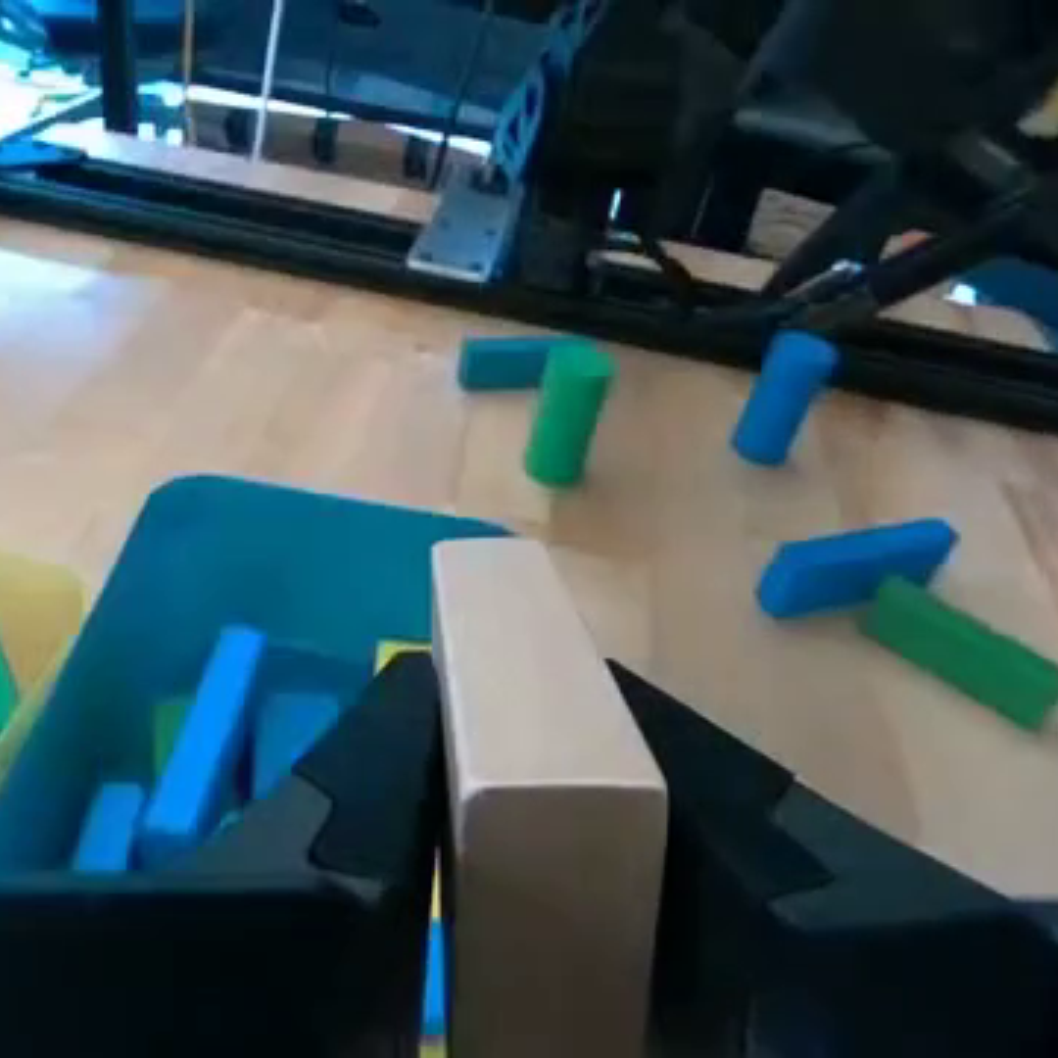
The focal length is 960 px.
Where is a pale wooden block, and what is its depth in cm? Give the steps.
Position in the image: (556, 789)
Opposite edges: (453, 802), (665, 794)
Apparent size = √((665 − 453)² + (802 − 794)²) = 212 px
Actual size ≈ 1.5 cm
Depth = focal length × actual size / apparent size = 960 × 1.5 / 212 = 6.8 cm
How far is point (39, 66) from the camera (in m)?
2.744
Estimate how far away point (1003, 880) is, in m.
0.312
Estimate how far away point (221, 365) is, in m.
0.496
